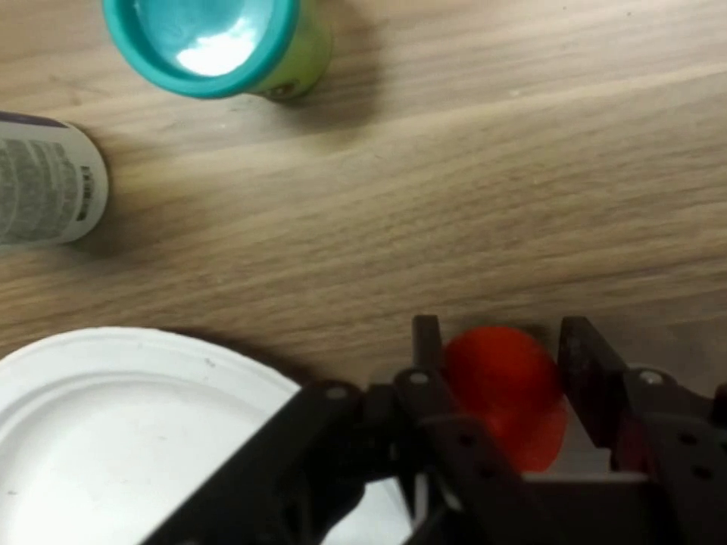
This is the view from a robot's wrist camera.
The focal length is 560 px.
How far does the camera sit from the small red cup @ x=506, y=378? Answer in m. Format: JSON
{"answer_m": 0.154}

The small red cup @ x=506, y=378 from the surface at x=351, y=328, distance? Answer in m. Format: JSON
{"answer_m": 0.067}

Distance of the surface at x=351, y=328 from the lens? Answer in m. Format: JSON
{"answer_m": 0.203}

